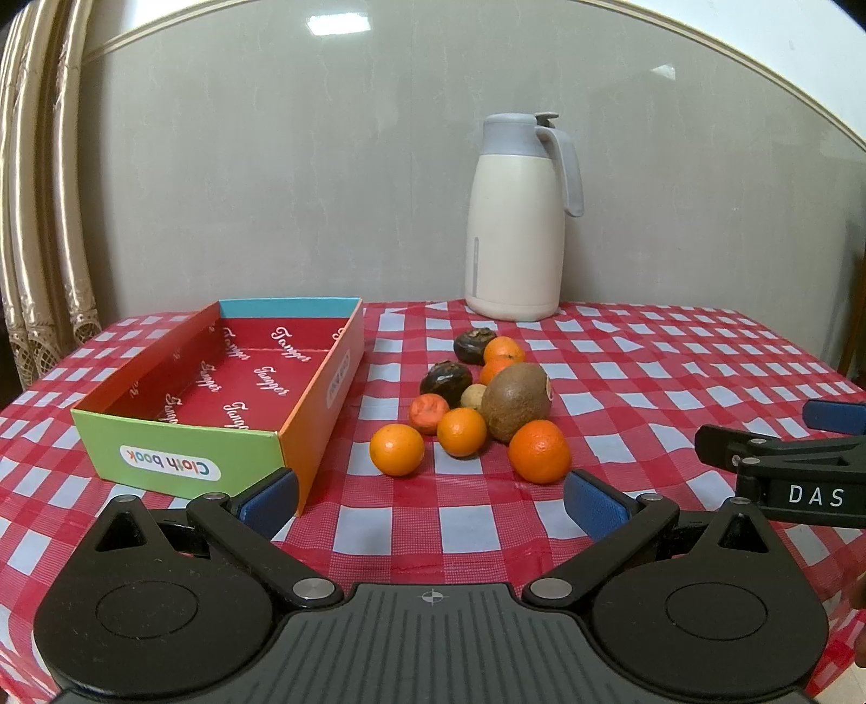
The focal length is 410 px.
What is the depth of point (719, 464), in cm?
14.6
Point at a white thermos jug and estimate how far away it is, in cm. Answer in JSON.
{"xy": [518, 206], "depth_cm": 44.0}
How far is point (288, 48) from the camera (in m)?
0.437
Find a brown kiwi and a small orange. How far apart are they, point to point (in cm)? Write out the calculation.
Brown kiwi: pixel (518, 397), depth ≈ 25.4 cm
Small orange: pixel (461, 431), depth ≈ 25.1 cm
Gap in the image plane ≈ 4.2 cm
Depth gap = 25.4 - 25.1 = 0.3 cm
Straight-line distance = √(gap in the image plane² + depth gap²) = √(4.2² + 0.3²) = 4.2 cm
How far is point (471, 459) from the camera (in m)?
0.260
